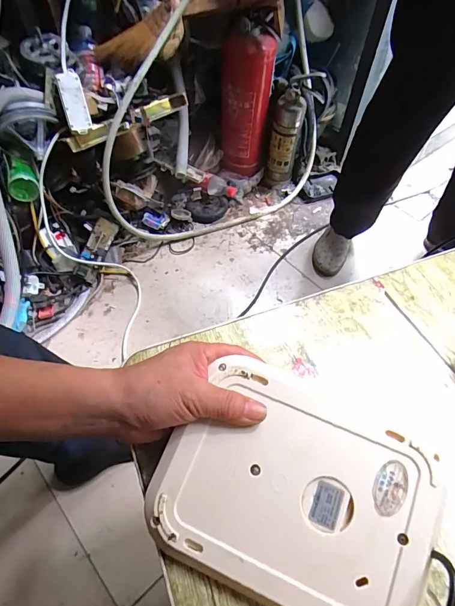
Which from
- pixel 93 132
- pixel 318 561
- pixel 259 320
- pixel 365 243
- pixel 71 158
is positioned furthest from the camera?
pixel 365 243

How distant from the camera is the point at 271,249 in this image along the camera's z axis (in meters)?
1.146

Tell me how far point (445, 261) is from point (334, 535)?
1.293 feet

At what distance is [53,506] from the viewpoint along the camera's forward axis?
0.737 metres

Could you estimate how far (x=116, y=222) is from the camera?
1.063 m

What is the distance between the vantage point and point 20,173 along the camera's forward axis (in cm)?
89.0

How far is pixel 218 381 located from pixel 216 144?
3.618 feet

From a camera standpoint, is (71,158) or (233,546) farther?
(71,158)

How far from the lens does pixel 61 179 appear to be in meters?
1.054

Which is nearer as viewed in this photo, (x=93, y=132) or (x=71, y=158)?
(x=93, y=132)

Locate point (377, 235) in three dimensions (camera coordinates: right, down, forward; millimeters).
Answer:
(521, -235, 1310)

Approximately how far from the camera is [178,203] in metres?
1.241

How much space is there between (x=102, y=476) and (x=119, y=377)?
0.571 m

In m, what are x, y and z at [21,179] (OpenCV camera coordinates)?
(-0.488, -0.293, 0.894)

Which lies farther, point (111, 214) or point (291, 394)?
point (111, 214)

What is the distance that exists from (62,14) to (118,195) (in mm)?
440

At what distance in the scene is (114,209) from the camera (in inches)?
41.13

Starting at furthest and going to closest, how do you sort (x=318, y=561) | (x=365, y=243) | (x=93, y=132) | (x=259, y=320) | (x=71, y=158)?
(x=365, y=243)
(x=71, y=158)
(x=93, y=132)
(x=259, y=320)
(x=318, y=561)

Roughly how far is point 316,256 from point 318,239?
0.070m

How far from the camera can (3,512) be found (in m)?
0.733

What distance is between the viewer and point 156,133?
3.605ft

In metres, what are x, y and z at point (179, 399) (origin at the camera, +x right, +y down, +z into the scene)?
(-0.038, 0.075, 0.295)

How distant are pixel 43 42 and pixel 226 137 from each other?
54.9cm
